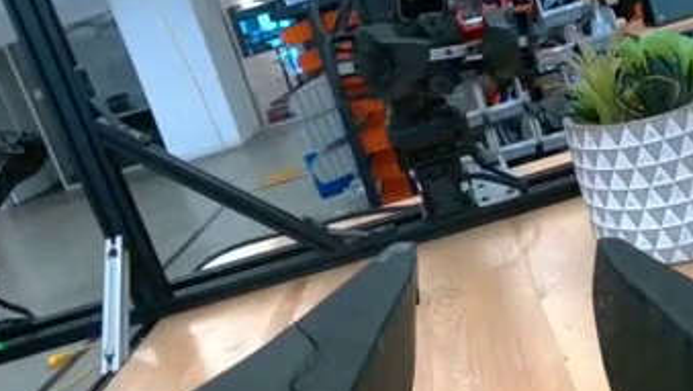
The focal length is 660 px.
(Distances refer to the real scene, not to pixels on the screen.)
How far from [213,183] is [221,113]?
4735 millimetres

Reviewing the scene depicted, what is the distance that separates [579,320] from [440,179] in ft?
0.956

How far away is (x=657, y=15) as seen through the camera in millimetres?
1967

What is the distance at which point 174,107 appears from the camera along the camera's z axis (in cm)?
541.5

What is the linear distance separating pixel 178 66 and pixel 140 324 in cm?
479.3

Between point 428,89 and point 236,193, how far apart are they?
0.306m

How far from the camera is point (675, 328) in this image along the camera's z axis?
7.3 cm

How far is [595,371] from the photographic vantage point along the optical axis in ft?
1.380

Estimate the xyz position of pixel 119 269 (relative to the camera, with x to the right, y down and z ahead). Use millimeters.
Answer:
(-244, 79, 771)

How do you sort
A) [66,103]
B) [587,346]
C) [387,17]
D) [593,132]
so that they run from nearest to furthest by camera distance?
[587,346], [593,132], [387,17], [66,103]

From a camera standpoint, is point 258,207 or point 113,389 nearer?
point 113,389

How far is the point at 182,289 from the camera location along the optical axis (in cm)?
84.7

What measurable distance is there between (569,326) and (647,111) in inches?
6.91

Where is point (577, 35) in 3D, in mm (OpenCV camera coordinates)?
(754, -521, 2059)

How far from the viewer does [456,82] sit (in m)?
0.571

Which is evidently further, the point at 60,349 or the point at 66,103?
the point at 60,349

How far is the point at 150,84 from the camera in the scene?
5387 mm

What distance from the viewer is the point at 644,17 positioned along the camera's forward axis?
2027 millimetres

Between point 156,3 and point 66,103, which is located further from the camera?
point 156,3

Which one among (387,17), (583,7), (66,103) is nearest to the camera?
(387,17)

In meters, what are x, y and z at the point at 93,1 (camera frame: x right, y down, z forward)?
(-1.929, -1.506, 5.301)

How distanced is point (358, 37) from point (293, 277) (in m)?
0.354

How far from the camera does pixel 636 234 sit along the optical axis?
510mm
